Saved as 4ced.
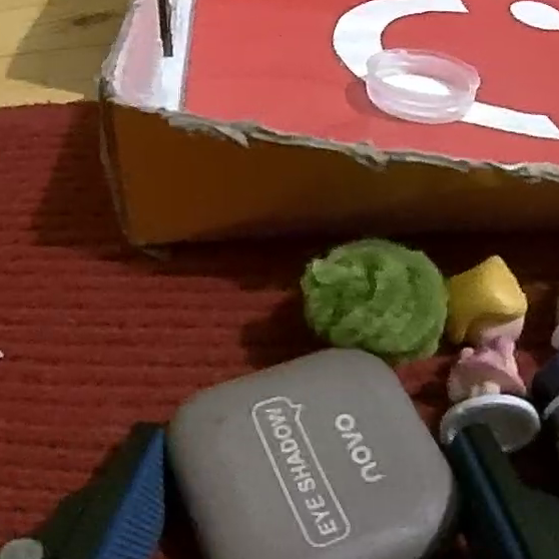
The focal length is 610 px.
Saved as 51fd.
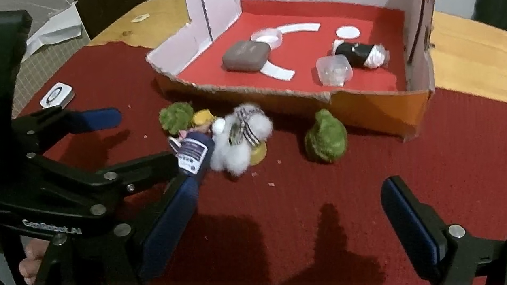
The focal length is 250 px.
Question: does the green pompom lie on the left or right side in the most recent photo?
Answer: Left.

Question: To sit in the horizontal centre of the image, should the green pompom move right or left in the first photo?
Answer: Left.

